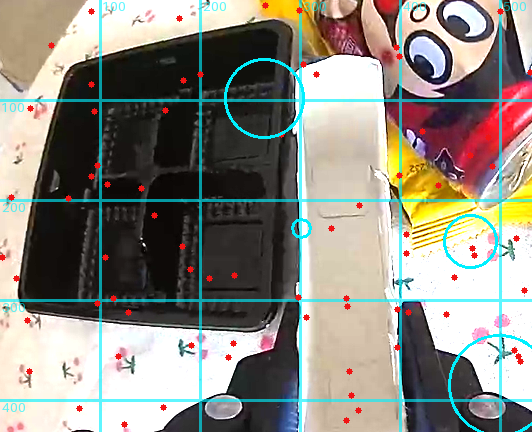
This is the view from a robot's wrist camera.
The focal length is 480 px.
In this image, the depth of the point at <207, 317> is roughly 15 centimeters.
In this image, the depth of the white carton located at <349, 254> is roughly 11 centimeters.
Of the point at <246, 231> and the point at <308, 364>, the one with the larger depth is the point at <246, 231>.
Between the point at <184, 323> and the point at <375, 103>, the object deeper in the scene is the point at <184, 323>.
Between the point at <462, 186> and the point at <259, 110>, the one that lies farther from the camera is the point at <259, 110>.
